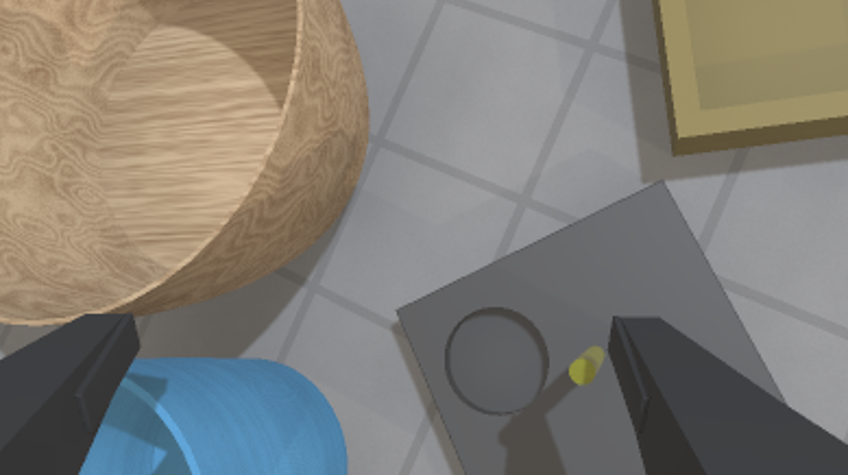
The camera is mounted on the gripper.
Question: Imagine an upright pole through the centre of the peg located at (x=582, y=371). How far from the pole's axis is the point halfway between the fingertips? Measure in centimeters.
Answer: around 3.6 centimeters

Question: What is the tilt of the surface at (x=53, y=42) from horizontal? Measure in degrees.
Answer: around 77 deg

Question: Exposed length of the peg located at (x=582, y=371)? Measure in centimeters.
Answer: around 5.8 centimeters

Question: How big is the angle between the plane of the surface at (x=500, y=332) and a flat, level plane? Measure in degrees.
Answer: around 0 deg

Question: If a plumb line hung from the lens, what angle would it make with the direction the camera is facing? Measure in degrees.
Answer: around 17 deg

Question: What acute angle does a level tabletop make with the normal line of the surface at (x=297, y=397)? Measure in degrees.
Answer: around 4 deg

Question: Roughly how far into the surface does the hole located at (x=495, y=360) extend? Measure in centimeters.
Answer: around 0.6 centimeters

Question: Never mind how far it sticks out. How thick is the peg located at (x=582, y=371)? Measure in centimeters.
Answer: around 0.5 centimeters

